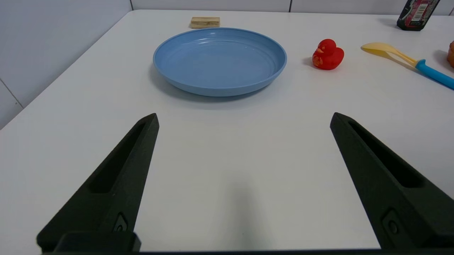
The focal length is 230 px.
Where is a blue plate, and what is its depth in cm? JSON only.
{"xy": [219, 60], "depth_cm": 37.5}
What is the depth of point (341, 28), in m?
0.51
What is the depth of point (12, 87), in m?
0.28
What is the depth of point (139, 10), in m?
0.59
